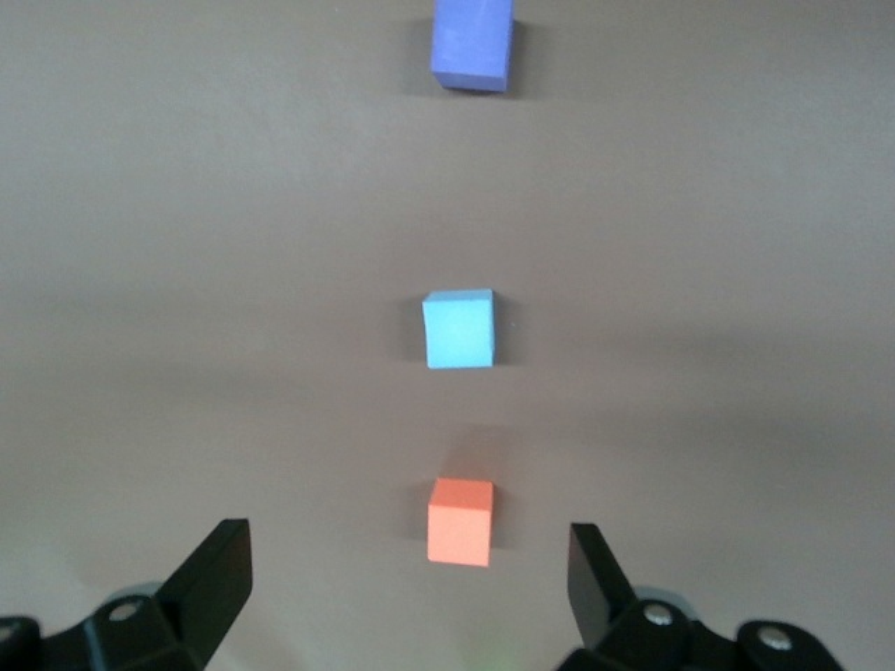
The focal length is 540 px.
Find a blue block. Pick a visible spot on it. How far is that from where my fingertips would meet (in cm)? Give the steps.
Where the fingertips would meet: pixel (415, 534), depth ≈ 16.4 cm
Blue block: pixel (459, 327), depth ≈ 48.5 cm
Ahead = object depth − fingertip depth = 48.5 − 16.4 = 32.1 cm
Right of the fingertips ≈ 1.8 cm
Down from the fingertips ≈ -6.9 cm
Distance = √(ahead² + right² + down²) = √(32.1² + 1.8² + (-6.9)²) = 32.9 cm
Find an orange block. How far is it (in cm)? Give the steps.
Position in the image: (462, 520)
Edge pixels: (456, 563), (462, 480)
Size in the image = √((462 − 456)² + (563 − 480)²) = 83 px
Actual size ≈ 8.4 cm
Depth = focal length × actual size ÷ size in the image = 540 × 8.4 ÷ 83 = 54.7 cm
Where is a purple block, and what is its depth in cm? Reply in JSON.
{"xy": [473, 44], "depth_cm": 42.5}
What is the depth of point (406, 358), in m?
0.562
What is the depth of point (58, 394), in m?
0.622
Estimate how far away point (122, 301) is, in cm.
58.3
